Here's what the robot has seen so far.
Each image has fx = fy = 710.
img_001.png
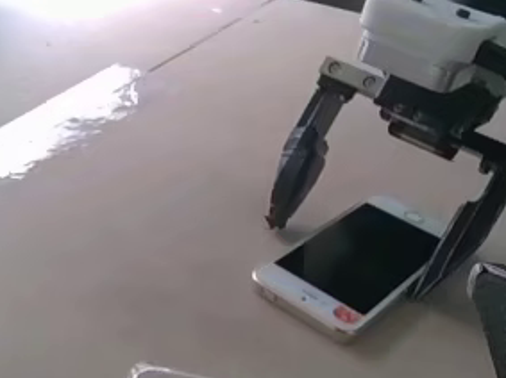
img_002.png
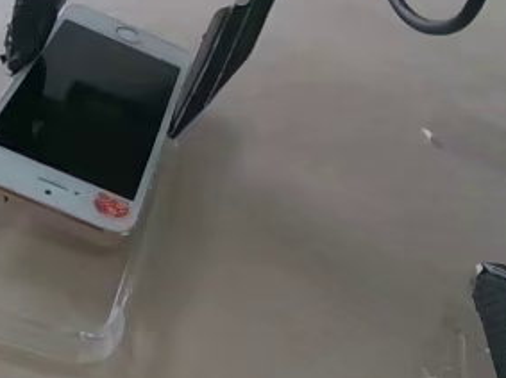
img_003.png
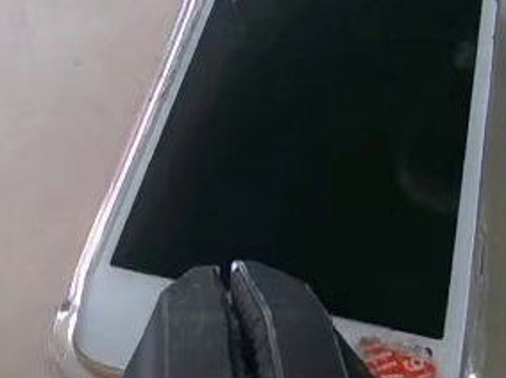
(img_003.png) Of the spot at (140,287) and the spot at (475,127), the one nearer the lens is the spot at (140,287).
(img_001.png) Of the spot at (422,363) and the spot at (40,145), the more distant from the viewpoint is the spot at (40,145).
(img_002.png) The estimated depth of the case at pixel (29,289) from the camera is 0.182 m.
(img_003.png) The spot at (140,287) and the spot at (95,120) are 0.042 m apart.
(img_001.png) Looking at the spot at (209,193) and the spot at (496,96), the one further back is the spot at (209,193).
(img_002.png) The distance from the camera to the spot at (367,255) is 0.234 m.
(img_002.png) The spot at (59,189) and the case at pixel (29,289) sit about 0.033 m from each other.
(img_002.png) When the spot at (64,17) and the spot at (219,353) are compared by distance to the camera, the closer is the spot at (219,353).
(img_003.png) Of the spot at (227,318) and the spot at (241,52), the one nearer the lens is the spot at (227,318).
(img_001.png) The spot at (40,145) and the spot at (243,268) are 0.141 m apart.
